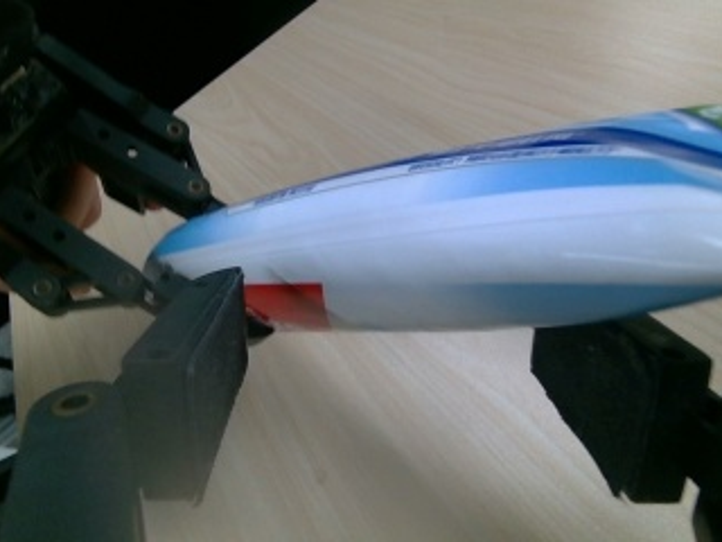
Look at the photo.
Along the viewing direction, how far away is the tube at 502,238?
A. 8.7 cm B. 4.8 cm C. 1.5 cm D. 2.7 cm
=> A.
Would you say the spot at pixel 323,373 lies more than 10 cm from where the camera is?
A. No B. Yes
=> B.
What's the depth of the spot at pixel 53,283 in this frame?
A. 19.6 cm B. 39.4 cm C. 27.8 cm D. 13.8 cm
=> D.
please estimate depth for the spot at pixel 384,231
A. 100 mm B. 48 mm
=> A.
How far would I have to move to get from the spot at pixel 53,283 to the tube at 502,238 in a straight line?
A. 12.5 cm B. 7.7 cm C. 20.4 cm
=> A.
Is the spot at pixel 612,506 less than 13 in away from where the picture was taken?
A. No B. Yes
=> B.
